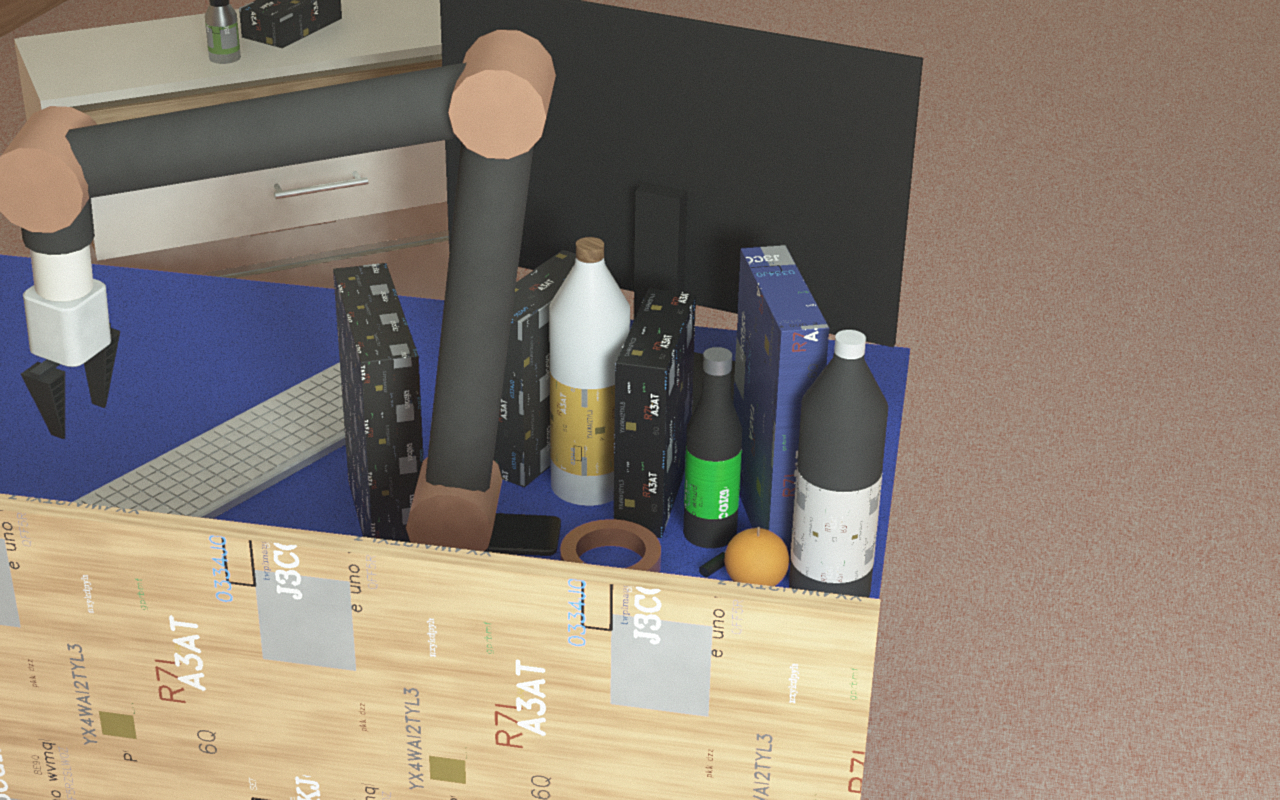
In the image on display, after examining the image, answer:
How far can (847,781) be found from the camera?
153.0 centimetres

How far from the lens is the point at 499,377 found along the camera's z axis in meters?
1.877

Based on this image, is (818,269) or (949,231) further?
(949,231)

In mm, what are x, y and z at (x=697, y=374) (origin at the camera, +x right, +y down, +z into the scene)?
(72, -32, 2527)

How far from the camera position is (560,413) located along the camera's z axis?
2250 millimetres

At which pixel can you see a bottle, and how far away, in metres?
(585, 377), 2.210 metres

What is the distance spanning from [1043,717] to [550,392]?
1.181m

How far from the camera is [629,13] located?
2273 mm

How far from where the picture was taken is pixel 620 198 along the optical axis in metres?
2.399

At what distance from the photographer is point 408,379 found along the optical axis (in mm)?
2043

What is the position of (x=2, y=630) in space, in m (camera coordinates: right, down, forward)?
(-0.503, 0.182, 1.602)

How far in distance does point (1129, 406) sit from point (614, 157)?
5.782ft

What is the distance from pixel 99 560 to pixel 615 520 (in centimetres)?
79.0

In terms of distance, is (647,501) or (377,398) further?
(647,501)

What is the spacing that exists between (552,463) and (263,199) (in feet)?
2.771

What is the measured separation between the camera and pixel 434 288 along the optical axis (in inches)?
132.28

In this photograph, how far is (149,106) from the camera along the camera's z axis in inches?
120.45

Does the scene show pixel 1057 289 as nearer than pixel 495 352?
No
